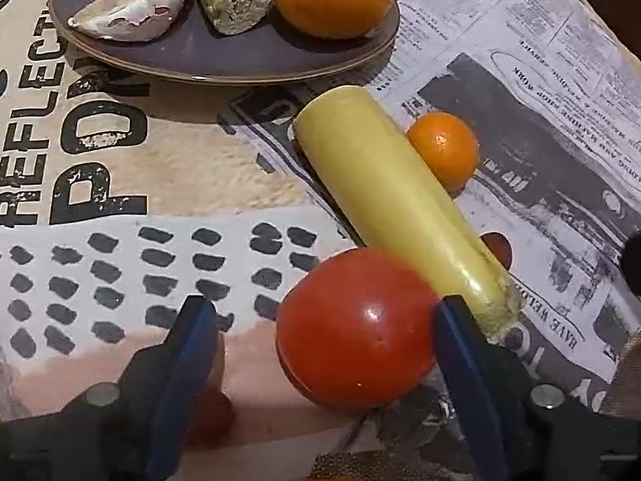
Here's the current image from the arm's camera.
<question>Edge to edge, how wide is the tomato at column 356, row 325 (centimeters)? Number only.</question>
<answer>4.6</answer>
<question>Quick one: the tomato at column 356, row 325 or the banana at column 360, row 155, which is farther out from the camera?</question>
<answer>banana</answer>
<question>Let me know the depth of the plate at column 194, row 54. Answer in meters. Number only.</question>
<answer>0.203</answer>
